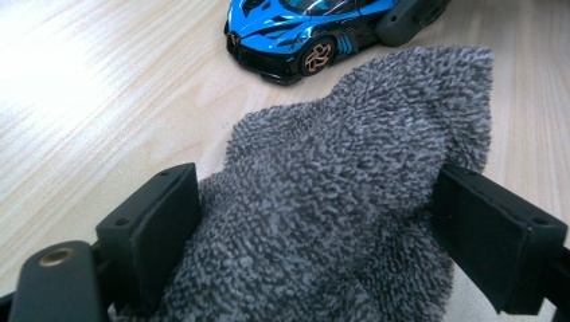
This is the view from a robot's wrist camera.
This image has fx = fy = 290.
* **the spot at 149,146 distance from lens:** 5.2 in
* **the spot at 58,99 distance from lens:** 5.7 in
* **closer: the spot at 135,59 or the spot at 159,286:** the spot at 159,286
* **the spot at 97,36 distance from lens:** 6.7 in
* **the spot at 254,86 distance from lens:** 6.1 in
